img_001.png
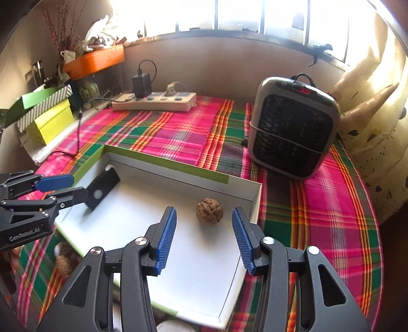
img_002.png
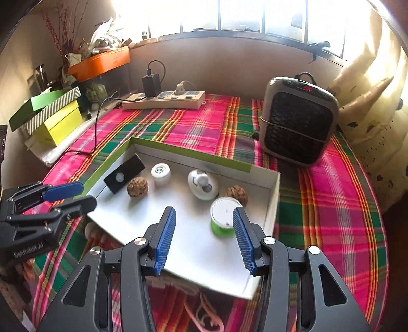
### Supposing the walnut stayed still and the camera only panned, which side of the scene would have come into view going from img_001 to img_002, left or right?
right

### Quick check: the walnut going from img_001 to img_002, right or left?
left

